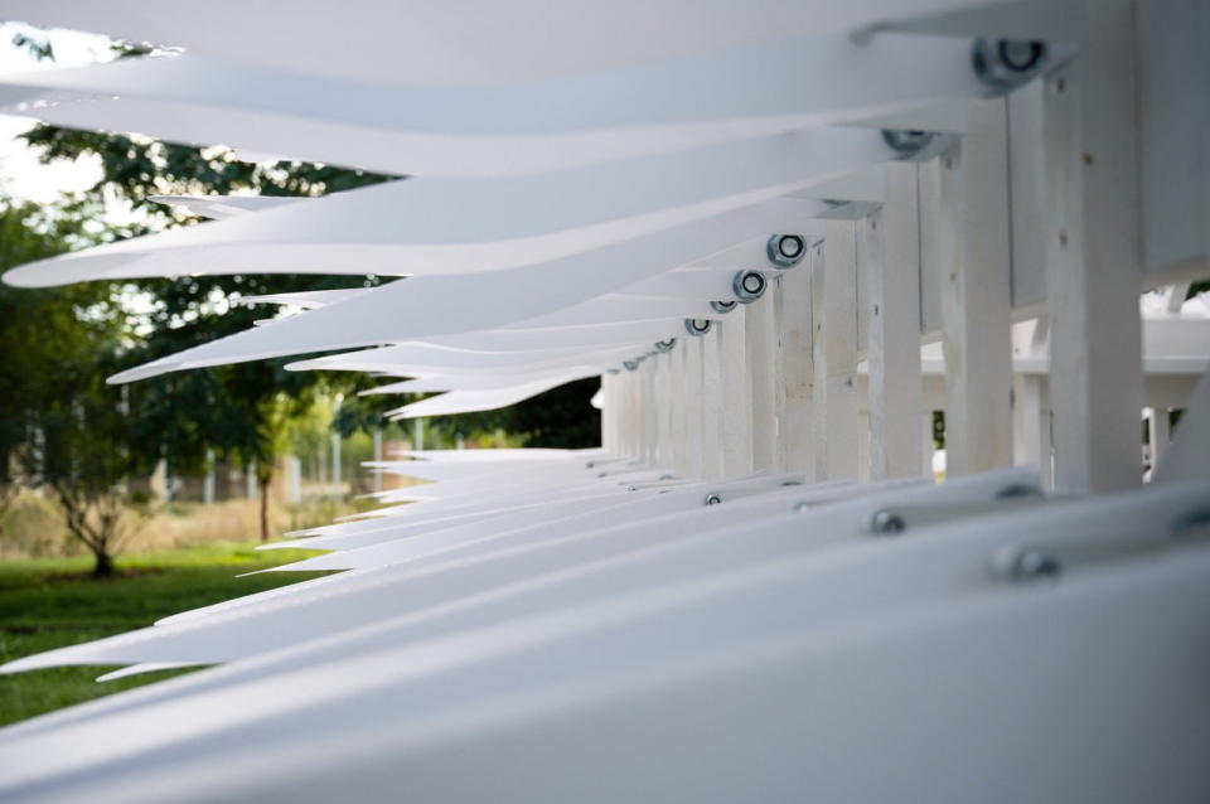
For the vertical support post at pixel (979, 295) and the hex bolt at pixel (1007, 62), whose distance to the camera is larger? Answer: the vertical support post
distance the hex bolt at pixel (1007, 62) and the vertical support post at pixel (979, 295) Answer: 13.8 centimetres
